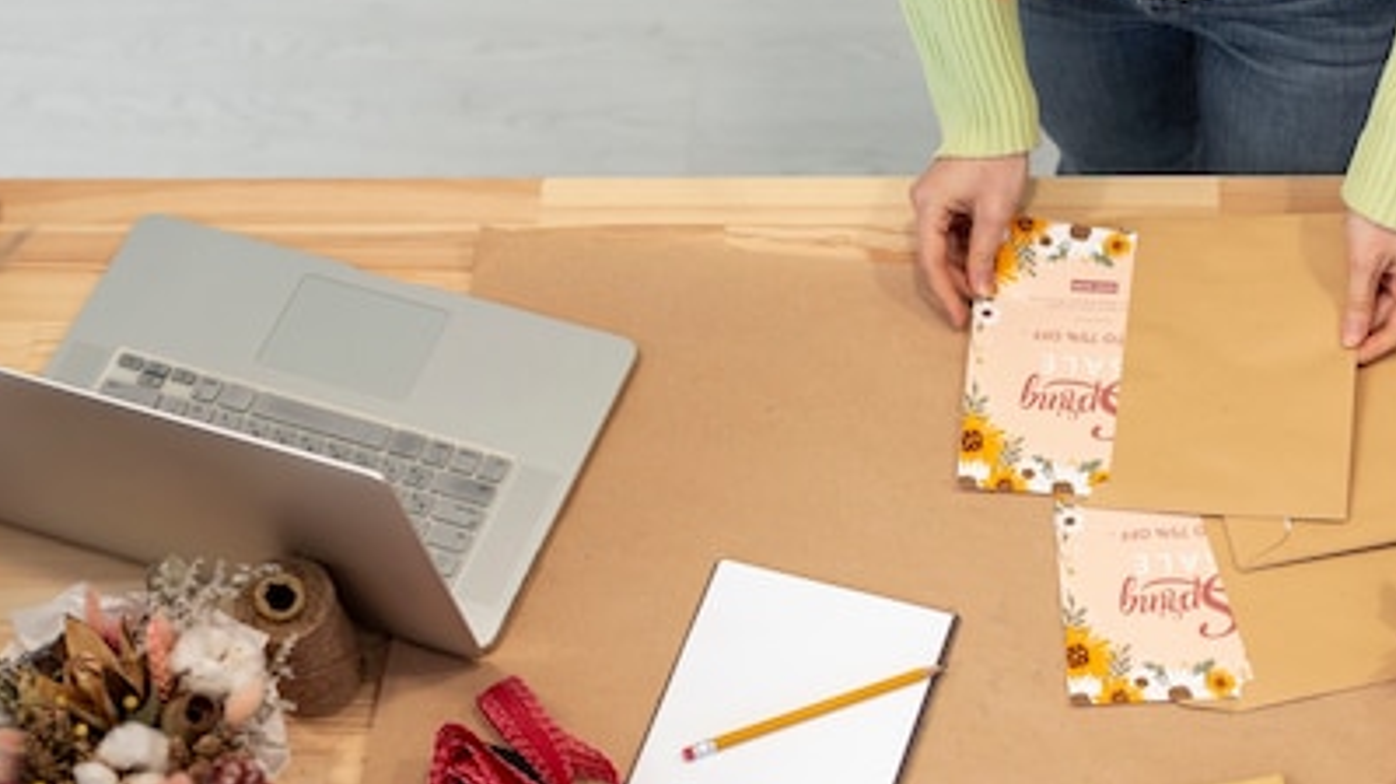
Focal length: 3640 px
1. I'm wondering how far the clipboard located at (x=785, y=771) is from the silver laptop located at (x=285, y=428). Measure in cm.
36.7 centimetres
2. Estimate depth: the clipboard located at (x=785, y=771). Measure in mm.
1918 millimetres
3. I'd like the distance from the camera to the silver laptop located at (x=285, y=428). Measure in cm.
204.9 centimetres
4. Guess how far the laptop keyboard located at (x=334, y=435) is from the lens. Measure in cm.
204.2 centimetres
